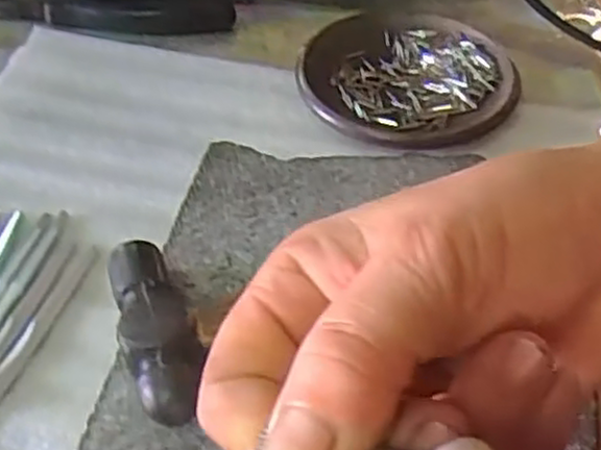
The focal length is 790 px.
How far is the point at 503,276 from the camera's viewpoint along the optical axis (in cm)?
16.2

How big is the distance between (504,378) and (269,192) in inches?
6.27

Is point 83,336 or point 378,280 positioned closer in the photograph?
point 378,280

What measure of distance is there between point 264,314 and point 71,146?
254mm

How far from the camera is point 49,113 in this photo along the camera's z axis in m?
0.423

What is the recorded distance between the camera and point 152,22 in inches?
18.26

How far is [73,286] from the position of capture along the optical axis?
34.4 centimetres

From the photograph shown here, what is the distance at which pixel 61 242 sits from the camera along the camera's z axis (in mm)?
364

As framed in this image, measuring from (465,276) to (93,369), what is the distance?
19.8cm

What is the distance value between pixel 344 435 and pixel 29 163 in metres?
0.292

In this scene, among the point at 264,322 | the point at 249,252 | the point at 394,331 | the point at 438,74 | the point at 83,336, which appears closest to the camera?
the point at 394,331

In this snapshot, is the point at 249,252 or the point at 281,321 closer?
the point at 281,321

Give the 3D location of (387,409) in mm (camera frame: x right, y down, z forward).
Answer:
(17, 35, 151)

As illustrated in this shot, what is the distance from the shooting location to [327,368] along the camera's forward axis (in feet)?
0.492

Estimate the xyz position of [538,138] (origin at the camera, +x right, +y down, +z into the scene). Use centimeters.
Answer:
(12.3, -4.5, 40.8)

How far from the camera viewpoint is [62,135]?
0.412m

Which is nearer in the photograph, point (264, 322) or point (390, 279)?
point (390, 279)

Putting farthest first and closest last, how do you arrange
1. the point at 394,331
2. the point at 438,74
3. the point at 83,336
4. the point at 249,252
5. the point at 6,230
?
1. the point at 438,74
2. the point at 6,230
3. the point at 83,336
4. the point at 249,252
5. the point at 394,331

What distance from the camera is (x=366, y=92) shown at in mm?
425

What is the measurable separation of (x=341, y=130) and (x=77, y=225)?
0.444 feet

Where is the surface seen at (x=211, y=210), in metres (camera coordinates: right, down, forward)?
(-0.033, -0.005, 0.297)

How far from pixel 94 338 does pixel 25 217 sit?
0.272 feet

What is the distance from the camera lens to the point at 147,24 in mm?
464
